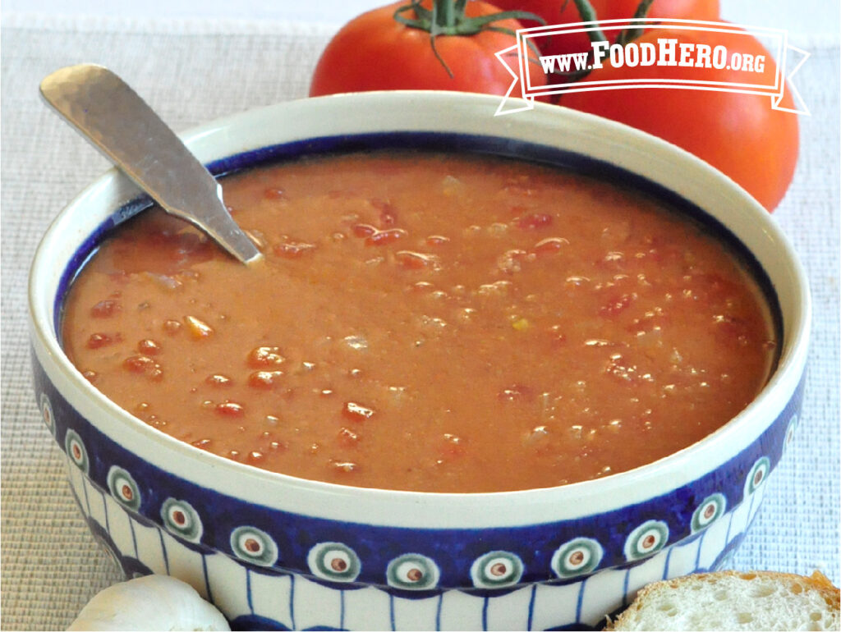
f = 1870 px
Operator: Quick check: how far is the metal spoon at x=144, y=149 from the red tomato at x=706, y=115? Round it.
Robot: 7 inches
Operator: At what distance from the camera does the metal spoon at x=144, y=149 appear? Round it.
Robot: 20 inches
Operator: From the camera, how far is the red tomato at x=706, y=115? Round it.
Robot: 23 inches
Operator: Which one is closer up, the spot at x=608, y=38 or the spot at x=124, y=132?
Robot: The spot at x=124, y=132
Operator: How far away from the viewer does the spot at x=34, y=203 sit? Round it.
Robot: 25 inches
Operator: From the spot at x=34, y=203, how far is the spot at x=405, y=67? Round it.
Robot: 5 inches
